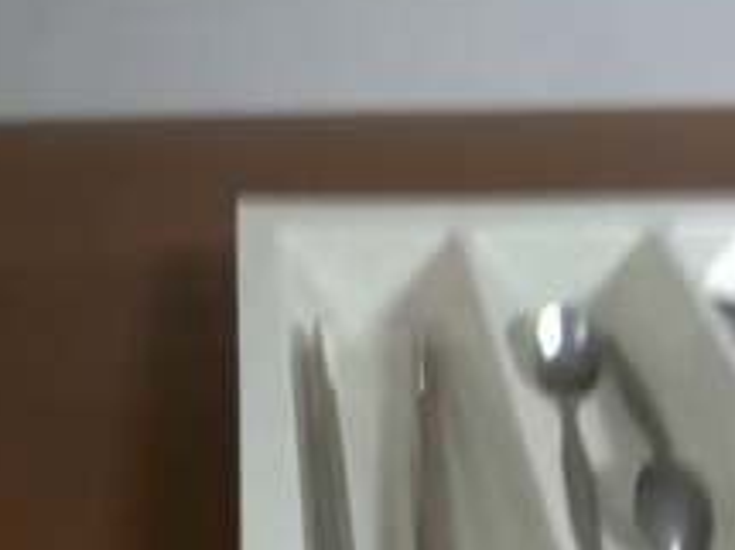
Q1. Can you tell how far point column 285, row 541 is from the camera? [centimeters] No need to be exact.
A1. 32

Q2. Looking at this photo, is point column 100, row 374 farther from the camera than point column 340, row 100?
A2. No.

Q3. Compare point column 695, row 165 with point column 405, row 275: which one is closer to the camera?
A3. point column 405, row 275

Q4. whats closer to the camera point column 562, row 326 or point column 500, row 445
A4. point column 500, row 445

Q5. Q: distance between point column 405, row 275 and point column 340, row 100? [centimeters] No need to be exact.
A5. 21

